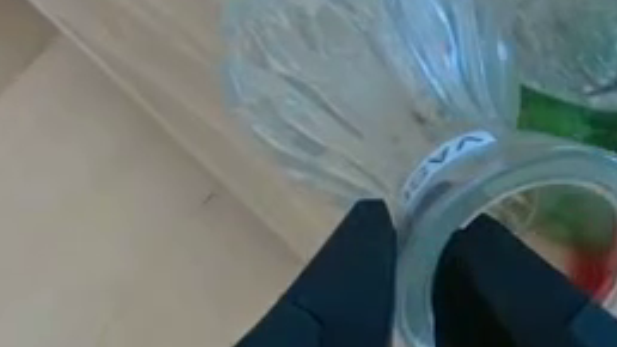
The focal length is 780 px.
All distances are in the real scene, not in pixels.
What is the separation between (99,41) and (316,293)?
0.15 m

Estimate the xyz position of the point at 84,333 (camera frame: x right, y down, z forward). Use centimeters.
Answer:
(-7.5, 5.3, 26.8)

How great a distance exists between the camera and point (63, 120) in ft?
0.81

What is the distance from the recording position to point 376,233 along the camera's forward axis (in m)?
0.09

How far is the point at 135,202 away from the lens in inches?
10.34

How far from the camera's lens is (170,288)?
0.28 metres

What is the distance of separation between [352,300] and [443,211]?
0.03 metres

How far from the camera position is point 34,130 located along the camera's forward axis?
0.804ft

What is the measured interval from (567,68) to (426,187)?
2.38 inches

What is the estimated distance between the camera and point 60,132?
24.8 cm

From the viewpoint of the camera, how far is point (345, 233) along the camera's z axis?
0.306 feet

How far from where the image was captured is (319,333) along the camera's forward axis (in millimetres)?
69

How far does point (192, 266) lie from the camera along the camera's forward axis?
275mm

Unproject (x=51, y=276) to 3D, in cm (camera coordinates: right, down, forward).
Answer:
(-8.4, 3.3, 25.9)

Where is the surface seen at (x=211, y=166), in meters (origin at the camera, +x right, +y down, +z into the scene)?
(-0.028, -0.002, 0.226)

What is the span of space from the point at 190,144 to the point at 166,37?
31 mm
